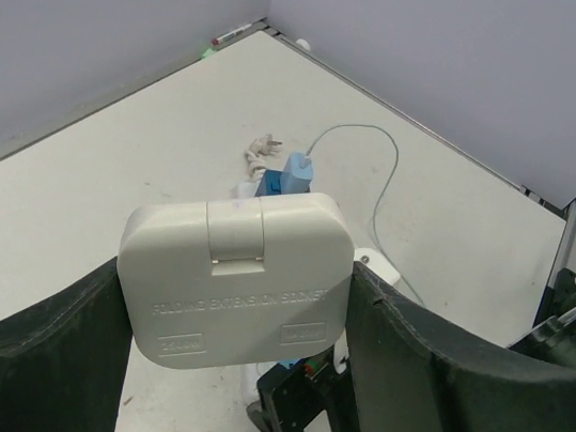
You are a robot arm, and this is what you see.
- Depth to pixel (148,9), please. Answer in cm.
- About 71.6 centimetres.
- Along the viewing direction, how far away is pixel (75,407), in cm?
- Pixel (75,407) sits about 9.2 centimetres away.
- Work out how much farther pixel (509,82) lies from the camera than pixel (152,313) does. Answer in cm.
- by 72.3 centimetres
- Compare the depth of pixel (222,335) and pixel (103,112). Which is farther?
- It's pixel (103,112).
